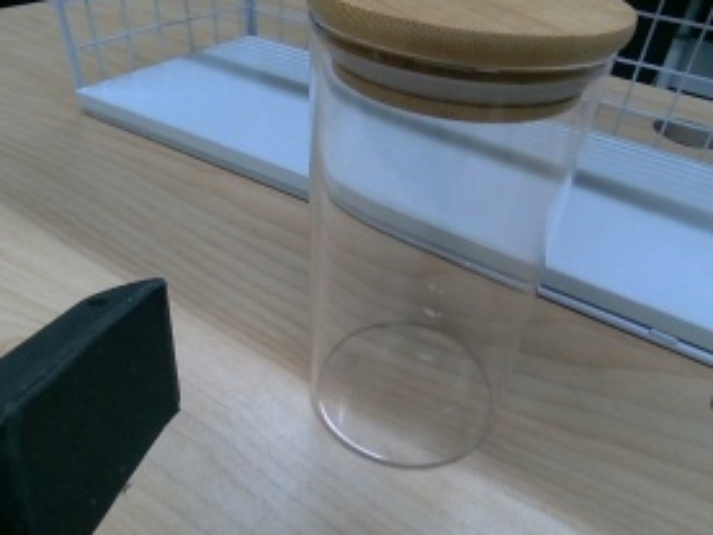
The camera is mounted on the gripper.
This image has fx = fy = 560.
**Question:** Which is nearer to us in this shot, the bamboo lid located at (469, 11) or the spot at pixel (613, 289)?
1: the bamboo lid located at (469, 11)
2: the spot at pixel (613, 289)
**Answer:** 1

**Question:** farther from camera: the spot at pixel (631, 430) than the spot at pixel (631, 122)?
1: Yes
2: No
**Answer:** 2

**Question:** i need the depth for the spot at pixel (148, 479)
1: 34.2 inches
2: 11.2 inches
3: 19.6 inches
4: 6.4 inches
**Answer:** 4

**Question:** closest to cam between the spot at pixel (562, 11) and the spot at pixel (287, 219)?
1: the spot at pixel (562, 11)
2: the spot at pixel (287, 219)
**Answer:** 1

